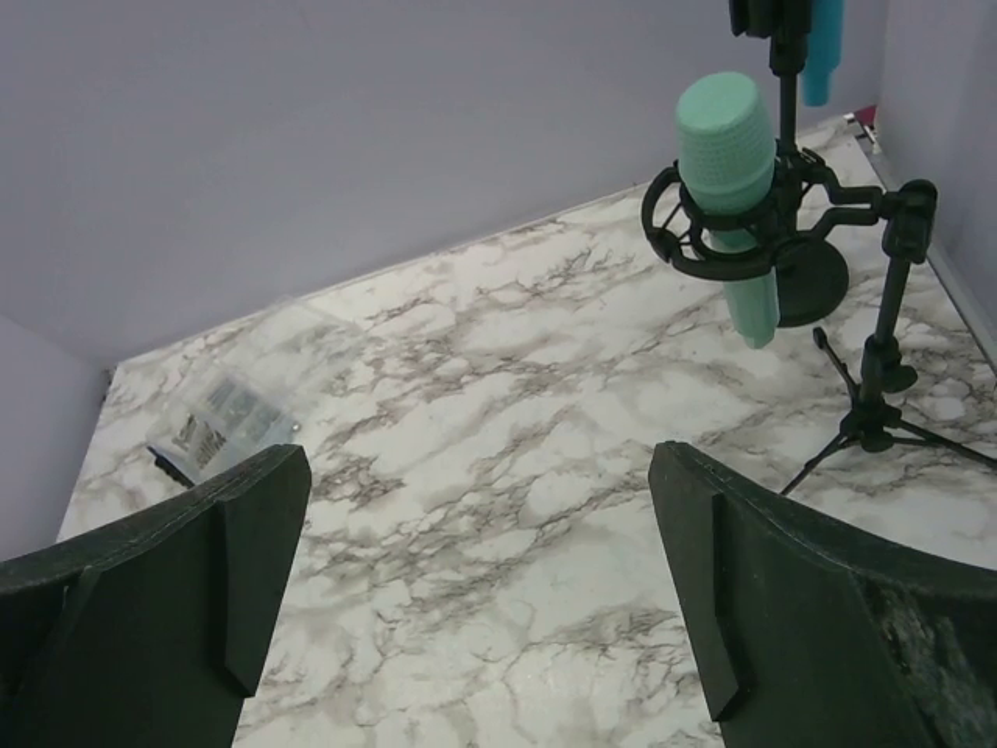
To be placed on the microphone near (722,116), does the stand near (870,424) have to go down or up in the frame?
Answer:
up
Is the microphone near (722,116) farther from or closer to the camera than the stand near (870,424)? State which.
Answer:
closer
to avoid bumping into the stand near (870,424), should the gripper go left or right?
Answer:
left
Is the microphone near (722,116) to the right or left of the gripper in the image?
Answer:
right
